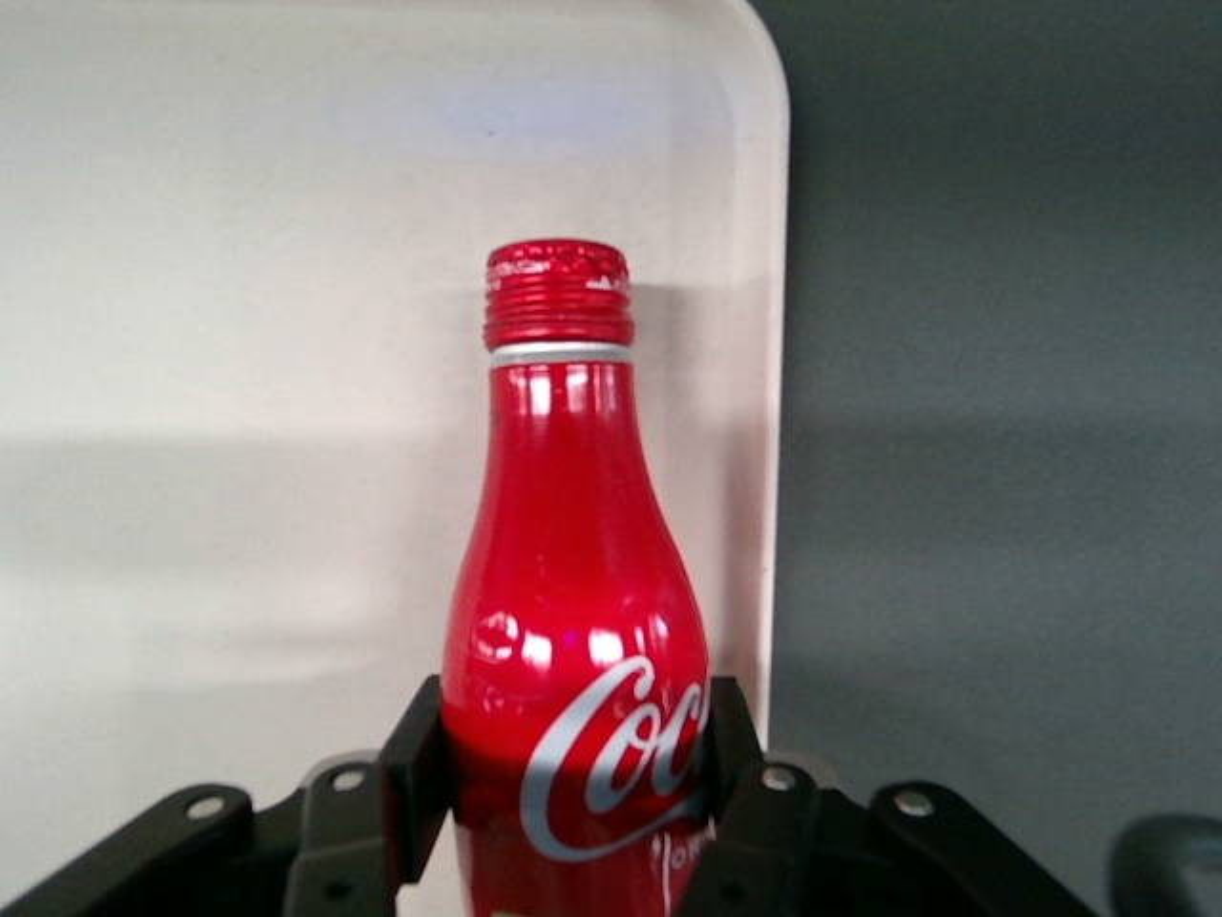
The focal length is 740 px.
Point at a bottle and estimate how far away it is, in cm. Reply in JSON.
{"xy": [575, 669], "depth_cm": 12.2}
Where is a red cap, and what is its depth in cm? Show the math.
Pixel: (554, 287)
Opposite edges: (488, 294), (627, 290)
Size in the image = sqrt((627 - 488)^2 + (294 - 290)^2) = 139 px
Real size ≈ 2.5 cm
Distance = focal length * real size / size in the image = 740 * 2.5 / 139 = 13.3 cm
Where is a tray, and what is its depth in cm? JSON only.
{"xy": [260, 195], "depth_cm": 16.3}
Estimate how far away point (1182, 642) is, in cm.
18.5
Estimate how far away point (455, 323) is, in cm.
16.8
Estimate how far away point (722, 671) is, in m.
0.178
